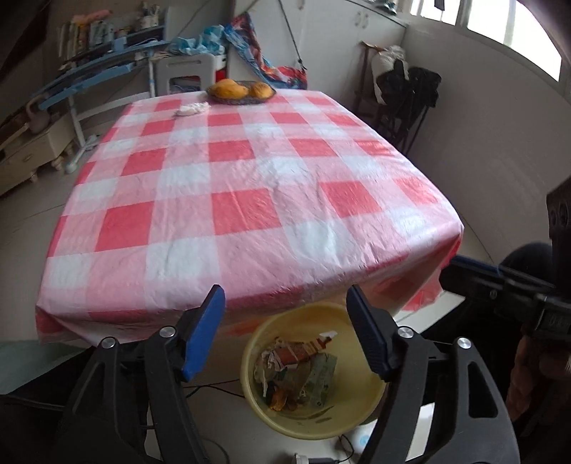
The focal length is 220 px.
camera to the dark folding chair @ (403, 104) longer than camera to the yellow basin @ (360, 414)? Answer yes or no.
Yes
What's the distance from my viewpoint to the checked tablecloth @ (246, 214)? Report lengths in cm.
Approx. 18.9cm
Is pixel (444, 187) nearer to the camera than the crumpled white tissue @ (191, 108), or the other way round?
The crumpled white tissue @ (191, 108)
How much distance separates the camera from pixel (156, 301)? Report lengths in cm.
Approx. 12.6cm
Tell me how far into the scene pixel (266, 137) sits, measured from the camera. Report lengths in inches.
Approx. 11.4in
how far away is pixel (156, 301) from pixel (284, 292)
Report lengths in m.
Approx. 0.091m
